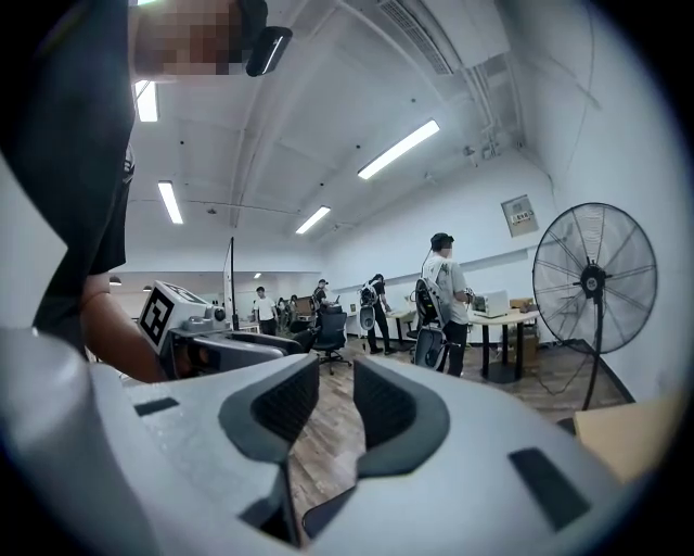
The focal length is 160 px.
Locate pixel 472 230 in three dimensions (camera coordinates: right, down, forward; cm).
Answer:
(228.3, -82.2, 226.9)

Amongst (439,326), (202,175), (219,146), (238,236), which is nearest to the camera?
(439,326)

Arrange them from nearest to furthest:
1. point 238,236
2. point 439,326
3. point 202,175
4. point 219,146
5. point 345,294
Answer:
1. point 439,326
2. point 219,146
3. point 202,175
4. point 238,236
5. point 345,294

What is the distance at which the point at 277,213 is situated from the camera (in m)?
3.830

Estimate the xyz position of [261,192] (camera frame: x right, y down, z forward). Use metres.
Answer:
(-1.611, -1.843, 3.087)

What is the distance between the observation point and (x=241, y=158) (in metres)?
2.093

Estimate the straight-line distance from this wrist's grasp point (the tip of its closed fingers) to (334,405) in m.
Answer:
2.035

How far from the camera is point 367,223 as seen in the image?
4.080 meters

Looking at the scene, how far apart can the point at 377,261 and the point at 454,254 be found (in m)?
1.751

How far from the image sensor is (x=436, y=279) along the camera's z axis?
135.5 centimetres

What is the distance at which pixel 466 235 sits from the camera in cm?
234.8

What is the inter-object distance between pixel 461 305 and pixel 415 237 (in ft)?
7.149

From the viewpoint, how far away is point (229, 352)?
126 mm

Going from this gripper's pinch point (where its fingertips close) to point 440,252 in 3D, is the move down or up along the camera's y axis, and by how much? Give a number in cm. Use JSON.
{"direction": "up", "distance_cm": 32.0}

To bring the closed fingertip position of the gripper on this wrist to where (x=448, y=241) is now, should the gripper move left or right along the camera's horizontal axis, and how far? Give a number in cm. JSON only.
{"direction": "right", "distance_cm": 112.2}

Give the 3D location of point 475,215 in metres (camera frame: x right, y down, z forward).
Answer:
(2.329, -1.076, 2.193)

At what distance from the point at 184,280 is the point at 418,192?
20.177 feet

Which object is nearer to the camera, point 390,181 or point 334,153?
point 334,153

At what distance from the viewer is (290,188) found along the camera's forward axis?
3.101 m

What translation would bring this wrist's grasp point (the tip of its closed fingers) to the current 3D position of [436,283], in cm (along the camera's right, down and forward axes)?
(90.0, -1.0, 124.6)

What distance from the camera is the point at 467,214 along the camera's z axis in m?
2.290

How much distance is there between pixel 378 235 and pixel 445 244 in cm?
246.9

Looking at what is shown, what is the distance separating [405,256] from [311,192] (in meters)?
2.436

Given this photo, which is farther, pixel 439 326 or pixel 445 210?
pixel 445 210

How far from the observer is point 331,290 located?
17.528 feet

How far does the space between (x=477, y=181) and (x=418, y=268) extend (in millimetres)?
1960

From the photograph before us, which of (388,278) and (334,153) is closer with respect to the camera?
(334,153)
